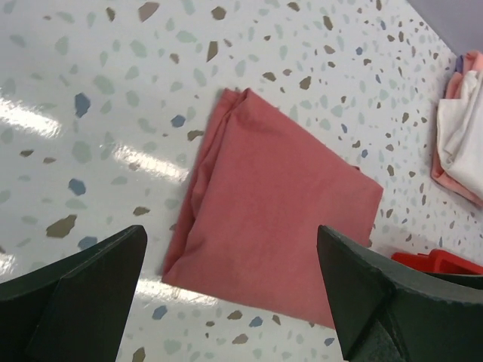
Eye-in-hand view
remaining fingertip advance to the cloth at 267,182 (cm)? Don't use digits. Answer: fifteen centimetres
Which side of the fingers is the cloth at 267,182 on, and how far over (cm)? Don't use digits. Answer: three centimetres to the right
